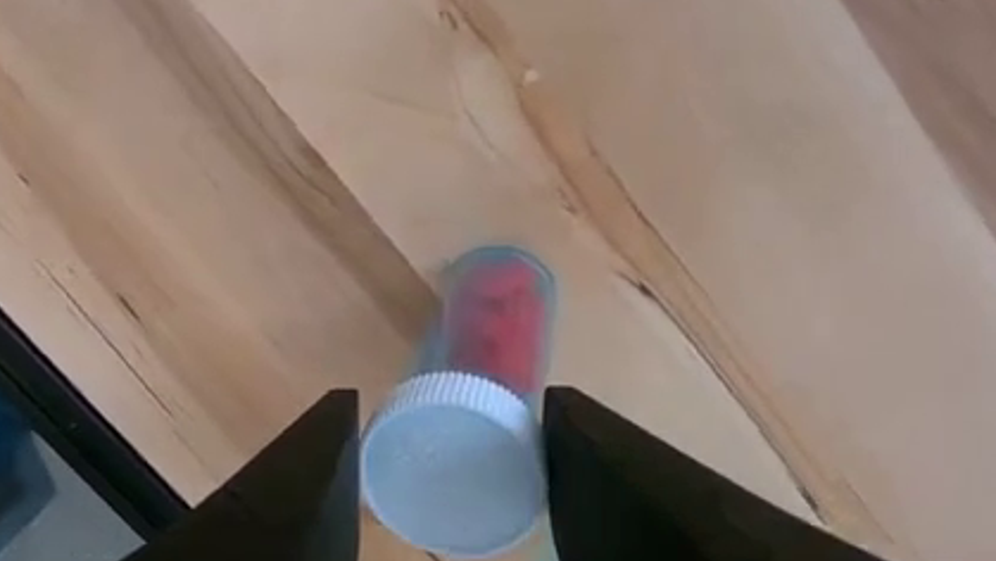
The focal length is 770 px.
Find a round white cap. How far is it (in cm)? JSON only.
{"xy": [455, 486], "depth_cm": 10.2}
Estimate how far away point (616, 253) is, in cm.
14.1
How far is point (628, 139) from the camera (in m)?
0.133
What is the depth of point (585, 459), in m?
0.085
